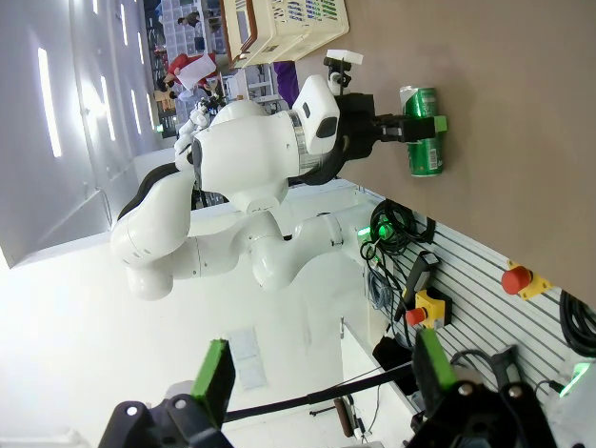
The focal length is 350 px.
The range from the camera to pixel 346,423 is 126.8 cm.
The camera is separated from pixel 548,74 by 26.8 cm.
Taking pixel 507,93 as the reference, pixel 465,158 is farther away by 11.2 cm.
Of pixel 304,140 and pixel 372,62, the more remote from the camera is pixel 372,62.
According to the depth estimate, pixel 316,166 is 39.0 cm from the camera.
